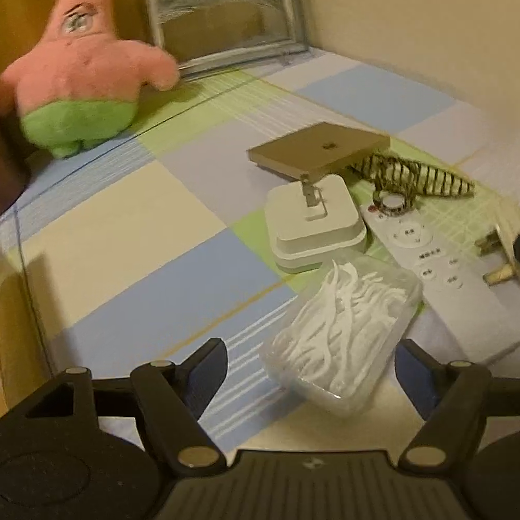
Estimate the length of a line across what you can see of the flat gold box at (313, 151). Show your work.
Real size ≈ 9.4 cm
Edges: (265, 170), (371, 130)
Size in the image = √((371 - 265)² + (170 - 130)²) = 113 px
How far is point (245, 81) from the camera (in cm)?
45.7
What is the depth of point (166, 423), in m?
0.069
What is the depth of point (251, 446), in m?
0.181
